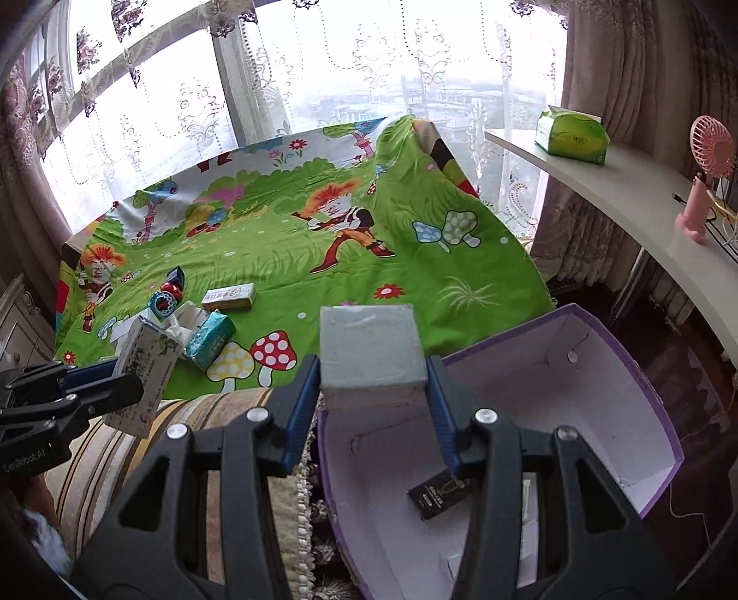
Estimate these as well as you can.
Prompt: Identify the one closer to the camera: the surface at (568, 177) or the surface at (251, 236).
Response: surface at (568, 177)

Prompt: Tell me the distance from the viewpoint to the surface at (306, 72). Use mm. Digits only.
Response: 551

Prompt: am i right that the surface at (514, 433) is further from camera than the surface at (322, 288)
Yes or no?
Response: No

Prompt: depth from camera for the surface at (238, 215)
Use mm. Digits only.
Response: 574

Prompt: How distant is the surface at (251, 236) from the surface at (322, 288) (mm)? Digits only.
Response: 242

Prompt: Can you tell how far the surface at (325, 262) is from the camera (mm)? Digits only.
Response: 399

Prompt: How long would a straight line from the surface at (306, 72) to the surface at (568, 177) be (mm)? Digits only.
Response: 634

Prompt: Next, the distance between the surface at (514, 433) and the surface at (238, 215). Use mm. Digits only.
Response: 646

